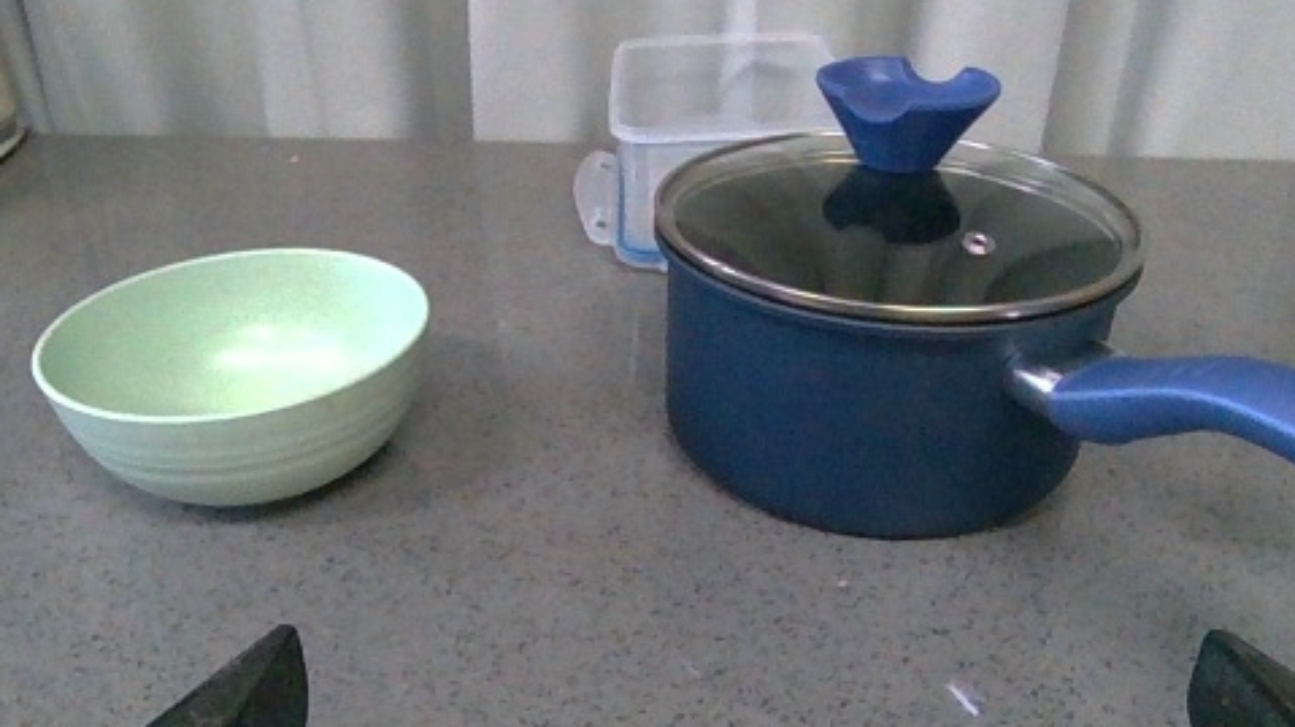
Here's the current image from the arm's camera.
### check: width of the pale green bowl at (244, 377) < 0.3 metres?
yes

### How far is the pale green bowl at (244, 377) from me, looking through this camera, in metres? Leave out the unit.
0.431

